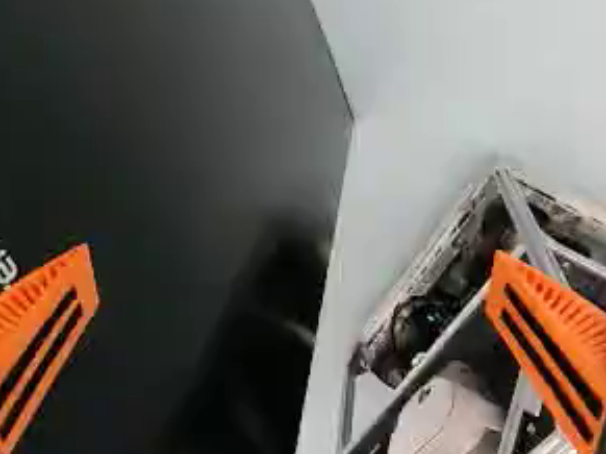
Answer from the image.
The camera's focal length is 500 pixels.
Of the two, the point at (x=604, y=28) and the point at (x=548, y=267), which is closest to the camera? point at (x=548, y=267)
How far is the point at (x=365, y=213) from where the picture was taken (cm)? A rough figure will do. 97
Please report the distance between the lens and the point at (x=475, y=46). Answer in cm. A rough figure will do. 77
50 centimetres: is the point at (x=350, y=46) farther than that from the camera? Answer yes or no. yes
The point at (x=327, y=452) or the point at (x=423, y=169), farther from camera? point at (x=327, y=452)
